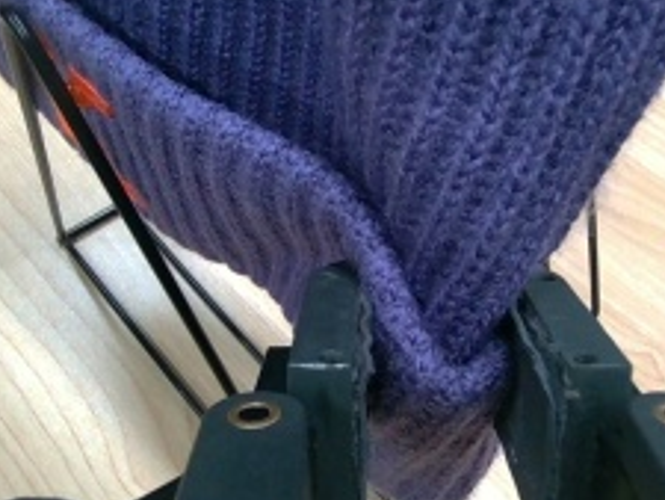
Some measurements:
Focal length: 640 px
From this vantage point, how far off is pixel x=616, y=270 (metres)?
about 0.303 m
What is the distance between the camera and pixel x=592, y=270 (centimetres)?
about 30.0 cm
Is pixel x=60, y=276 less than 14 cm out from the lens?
nope
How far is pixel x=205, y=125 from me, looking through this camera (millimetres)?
about 90 mm
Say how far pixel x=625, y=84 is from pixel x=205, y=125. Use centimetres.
about 5.4 cm
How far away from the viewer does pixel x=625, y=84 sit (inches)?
about 2.4 in
